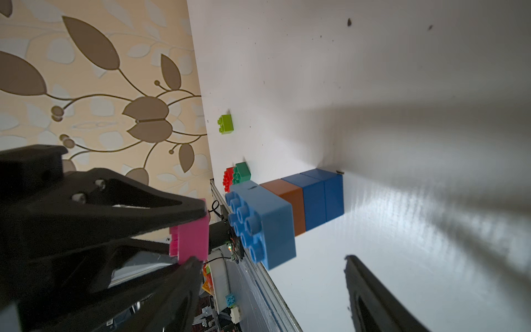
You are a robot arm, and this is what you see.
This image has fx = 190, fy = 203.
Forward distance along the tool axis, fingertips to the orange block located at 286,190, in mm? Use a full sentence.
Along the tool axis, the orange block located at 286,190 sits beyond the tool tip by 37 mm.
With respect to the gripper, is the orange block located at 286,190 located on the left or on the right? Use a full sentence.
From the hand's current position, the orange block located at 286,190 is to the right.
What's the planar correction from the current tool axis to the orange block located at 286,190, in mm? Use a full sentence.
It's 11 mm to the right and 20 mm up in the gripper's frame.
